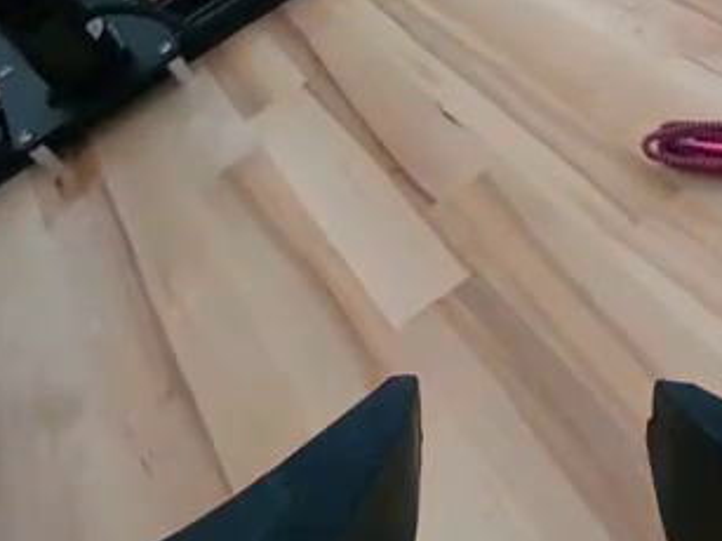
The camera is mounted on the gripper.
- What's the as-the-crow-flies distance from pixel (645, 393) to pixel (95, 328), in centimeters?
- 28.6 centimeters or so.
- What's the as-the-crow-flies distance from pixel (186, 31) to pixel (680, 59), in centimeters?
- 34.1 centimeters or so.
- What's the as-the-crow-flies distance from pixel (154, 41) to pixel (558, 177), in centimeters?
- 32.1 centimeters or so.
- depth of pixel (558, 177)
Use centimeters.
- 35.4 centimeters, roughly.
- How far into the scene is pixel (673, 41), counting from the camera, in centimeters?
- Somewhere near 37.9 centimeters.
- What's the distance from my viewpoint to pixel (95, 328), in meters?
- Approximately 0.423 meters.
